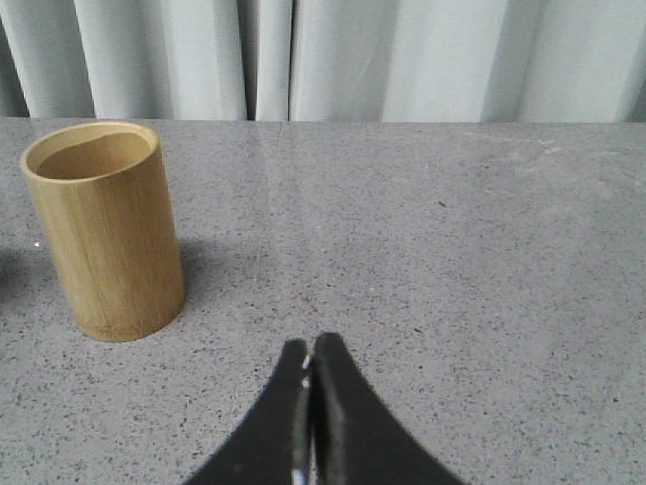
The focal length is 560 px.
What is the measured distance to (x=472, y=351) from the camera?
0.381m

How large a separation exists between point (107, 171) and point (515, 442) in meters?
0.312

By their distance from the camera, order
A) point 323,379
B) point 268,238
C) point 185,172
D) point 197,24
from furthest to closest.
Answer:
point 197,24, point 185,172, point 268,238, point 323,379

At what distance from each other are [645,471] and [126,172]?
0.330 metres

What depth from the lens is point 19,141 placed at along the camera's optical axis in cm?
62.7

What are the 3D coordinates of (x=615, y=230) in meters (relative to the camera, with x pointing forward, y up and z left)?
(0.499, 0.011, -0.256)

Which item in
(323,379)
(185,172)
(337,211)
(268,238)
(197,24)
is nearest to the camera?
(323,379)

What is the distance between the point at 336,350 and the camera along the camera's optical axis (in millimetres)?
105

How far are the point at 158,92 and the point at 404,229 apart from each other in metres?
0.387

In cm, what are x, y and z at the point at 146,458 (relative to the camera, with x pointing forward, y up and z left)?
(31.3, -11.9, 9.8)

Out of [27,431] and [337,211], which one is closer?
[27,431]

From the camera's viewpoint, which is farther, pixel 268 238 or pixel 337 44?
pixel 337 44

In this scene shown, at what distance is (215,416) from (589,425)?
0.219 meters

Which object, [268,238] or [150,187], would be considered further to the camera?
[268,238]

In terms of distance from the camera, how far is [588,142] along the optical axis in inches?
25.30

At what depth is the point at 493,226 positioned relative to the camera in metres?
0.504

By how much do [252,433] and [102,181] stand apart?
0.266 m

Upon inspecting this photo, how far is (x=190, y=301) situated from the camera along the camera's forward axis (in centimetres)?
41.6

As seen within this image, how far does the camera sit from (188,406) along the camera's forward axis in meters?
0.341

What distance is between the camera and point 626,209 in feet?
1.736

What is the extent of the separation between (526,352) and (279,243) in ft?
0.695

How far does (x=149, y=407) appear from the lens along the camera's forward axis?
34.0cm

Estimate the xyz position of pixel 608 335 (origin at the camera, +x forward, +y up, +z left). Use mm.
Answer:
(394, -64, -196)
